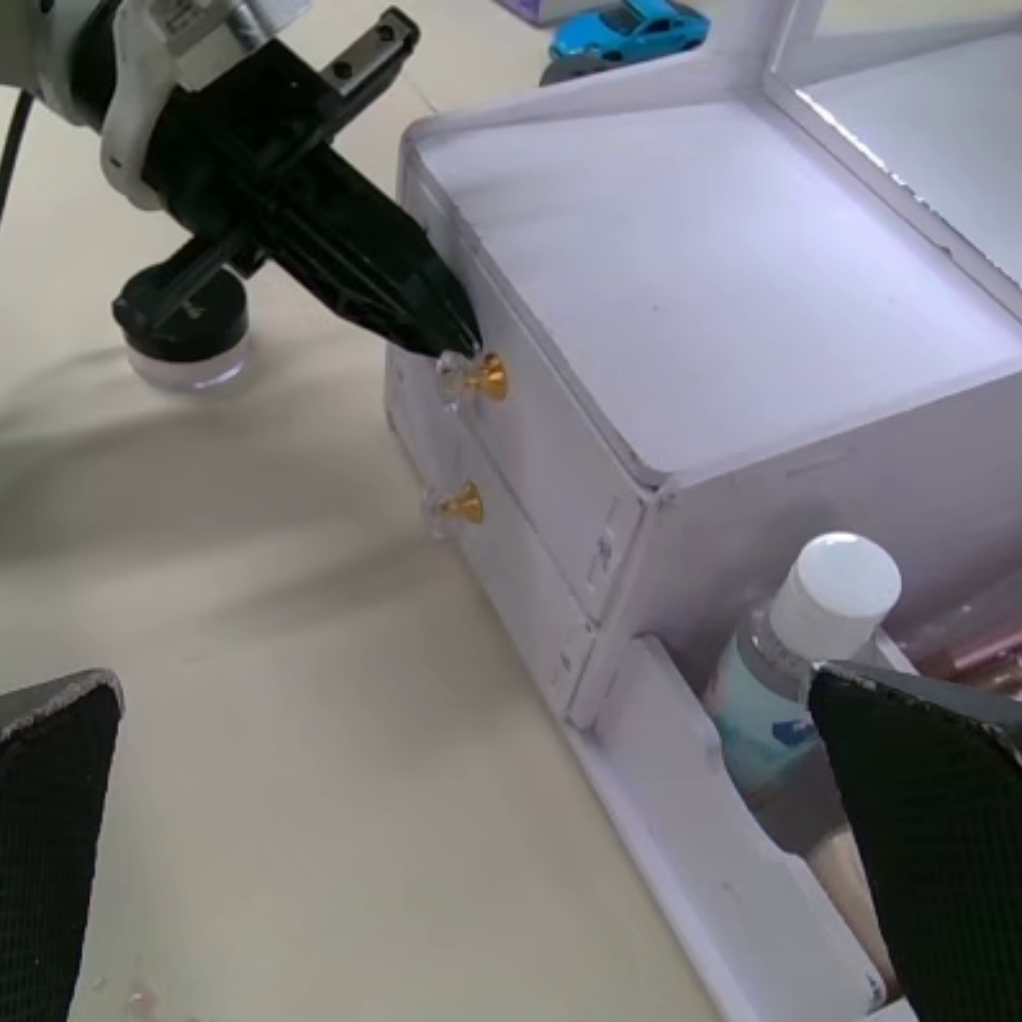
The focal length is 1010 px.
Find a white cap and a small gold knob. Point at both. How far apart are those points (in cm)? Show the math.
White cap: pixel (840, 591), depth: about 22.2 cm
Small gold knob: pixel (463, 507), depth: about 33.5 cm
Offset in the image plane: about 8.0 cm
Depth offset = 33.5 - 22.2 = 11.3 cm
Straight-line distance = sqrt(offset in the image plane^2 + depth offset^2) = sqrt(8.0^2 + 11.3^2) = 13.8 cm
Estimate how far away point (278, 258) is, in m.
0.30
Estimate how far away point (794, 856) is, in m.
0.24
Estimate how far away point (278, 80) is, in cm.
27.9
